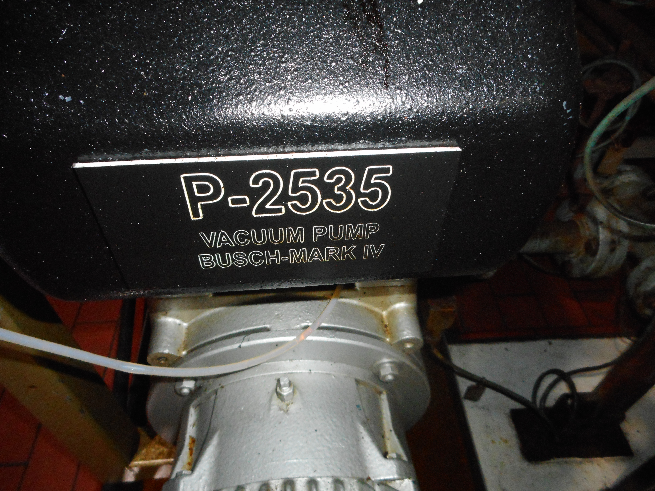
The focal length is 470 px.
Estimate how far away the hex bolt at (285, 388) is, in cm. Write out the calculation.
Opposite edges: (284, 375), (285, 402)
True span: about 2.3 cm
Span in pixels = sqrt((285 - 284)^2 + (402 - 375)^2) = 27 px
Depth = focal length * true span / span in pixels = 470 * 2.3 / 27 = 40.0 cm
